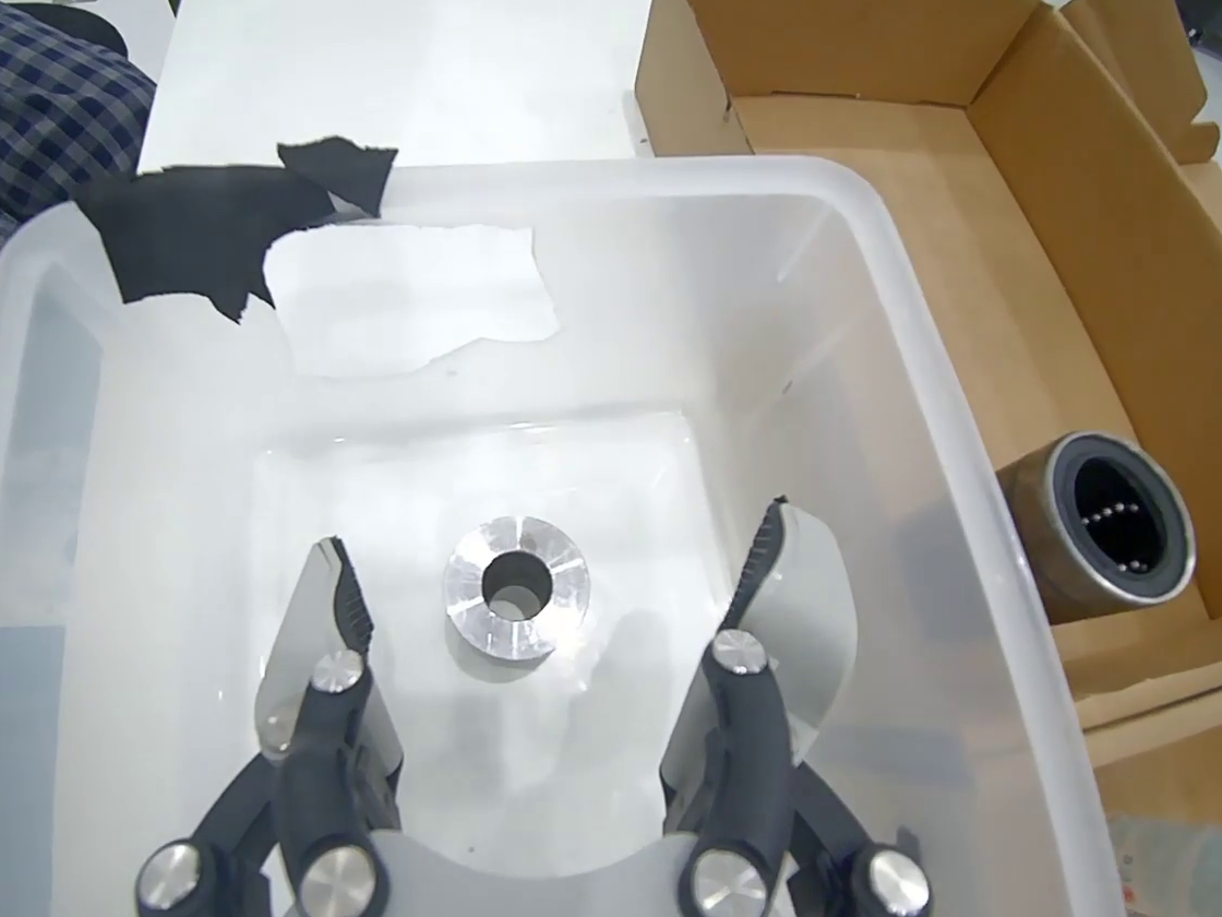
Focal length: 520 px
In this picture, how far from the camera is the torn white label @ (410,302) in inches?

5.4

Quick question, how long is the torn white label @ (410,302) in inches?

2.7

